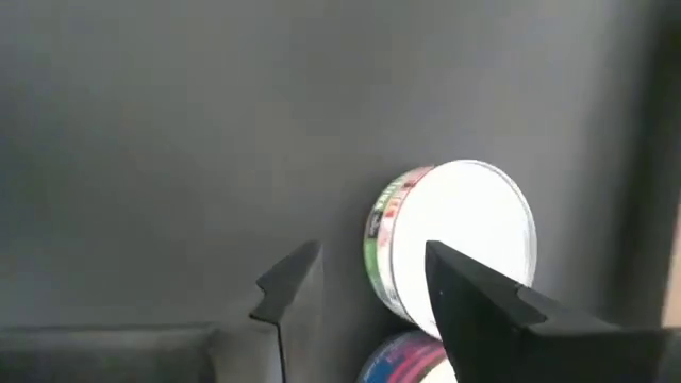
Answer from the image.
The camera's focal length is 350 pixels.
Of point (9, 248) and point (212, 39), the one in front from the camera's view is point (9, 248).
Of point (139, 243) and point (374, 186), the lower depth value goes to point (139, 243).
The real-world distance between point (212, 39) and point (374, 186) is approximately 10.1 cm.
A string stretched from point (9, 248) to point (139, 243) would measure 4.0 cm.
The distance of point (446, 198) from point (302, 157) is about 7.0 cm.
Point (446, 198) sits 15.9 cm from the camera.
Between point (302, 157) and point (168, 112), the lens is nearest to point (168, 112).
